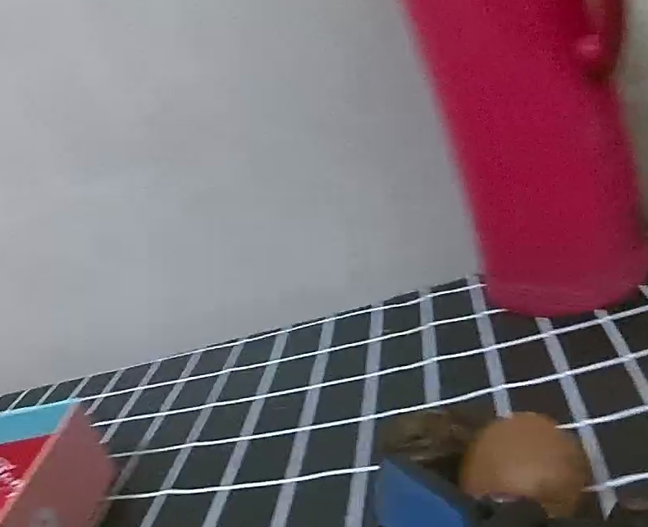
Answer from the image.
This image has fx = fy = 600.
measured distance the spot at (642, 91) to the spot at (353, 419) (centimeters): 35.1
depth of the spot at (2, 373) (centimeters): 60.4
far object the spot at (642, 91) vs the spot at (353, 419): spot at (642, 91)
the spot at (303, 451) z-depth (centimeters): 33.5
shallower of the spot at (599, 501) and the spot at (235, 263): spot at (599, 501)
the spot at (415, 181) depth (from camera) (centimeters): 48.6
